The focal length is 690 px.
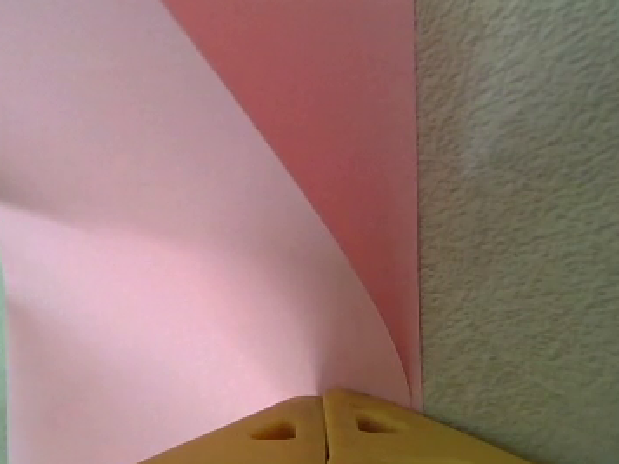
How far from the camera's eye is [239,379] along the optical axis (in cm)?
10.5

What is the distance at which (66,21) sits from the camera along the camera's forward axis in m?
0.090

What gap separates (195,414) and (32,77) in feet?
0.202

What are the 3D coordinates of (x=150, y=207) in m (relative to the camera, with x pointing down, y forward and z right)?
(-0.004, 0.099, -0.023)

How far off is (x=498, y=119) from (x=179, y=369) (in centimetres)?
7.7

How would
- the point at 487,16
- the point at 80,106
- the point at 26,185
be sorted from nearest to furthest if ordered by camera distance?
the point at 487,16 → the point at 80,106 → the point at 26,185

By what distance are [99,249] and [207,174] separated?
1.49 inches

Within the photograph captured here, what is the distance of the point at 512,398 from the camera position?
0.238 ft

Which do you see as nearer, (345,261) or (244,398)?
(345,261)

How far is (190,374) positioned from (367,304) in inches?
1.86

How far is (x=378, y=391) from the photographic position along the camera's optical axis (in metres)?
0.086

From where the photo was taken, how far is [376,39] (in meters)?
0.061

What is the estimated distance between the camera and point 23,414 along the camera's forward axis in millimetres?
190

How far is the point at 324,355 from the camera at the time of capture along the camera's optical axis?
3.49 inches

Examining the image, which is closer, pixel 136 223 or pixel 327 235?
pixel 327 235

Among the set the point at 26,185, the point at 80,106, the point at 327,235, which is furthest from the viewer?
the point at 26,185

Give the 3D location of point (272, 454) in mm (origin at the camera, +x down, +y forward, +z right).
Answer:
(24, 75, -4)

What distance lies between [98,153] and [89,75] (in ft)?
0.042

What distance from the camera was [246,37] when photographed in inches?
2.79

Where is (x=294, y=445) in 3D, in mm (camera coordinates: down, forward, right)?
(23, 77, -2)

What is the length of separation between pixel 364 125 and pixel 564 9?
23 mm

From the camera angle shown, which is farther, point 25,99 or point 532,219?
point 25,99

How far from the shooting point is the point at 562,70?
0.052 meters
